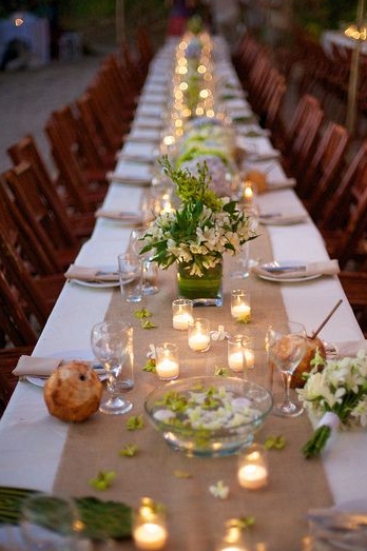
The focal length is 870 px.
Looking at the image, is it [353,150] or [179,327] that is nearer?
[179,327]

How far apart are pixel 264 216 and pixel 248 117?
277 centimetres

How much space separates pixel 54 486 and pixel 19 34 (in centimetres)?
1588

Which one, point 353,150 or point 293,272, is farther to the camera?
point 353,150

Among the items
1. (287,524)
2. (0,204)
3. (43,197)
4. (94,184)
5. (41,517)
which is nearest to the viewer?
(41,517)

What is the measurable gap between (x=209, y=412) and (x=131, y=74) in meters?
9.67

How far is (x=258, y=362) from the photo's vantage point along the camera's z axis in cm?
233

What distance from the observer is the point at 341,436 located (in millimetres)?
1934

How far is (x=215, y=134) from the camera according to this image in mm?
4400

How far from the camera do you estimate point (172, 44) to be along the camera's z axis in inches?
528

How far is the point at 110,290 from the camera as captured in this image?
2942 mm

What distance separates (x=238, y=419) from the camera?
184 centimetres

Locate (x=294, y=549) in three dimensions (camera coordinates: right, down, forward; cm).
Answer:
(19, 48, 151)

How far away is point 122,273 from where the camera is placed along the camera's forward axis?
2.84 metres

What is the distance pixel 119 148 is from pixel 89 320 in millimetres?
4526

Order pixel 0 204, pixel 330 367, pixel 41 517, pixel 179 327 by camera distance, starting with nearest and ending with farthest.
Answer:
pixel 41 517, pixel 330 367, pixel 179 327, pixel 0 204

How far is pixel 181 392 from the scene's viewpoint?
6.62 ft

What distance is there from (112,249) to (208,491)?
183cm

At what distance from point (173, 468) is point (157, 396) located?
22 cm

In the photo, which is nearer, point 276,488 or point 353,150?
point 276,488

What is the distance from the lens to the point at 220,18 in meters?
15.7

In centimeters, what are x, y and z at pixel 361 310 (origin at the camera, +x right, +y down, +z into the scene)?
(76, 15, 370)

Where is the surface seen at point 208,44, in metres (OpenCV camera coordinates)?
(0.31, -2.91, 10.96)
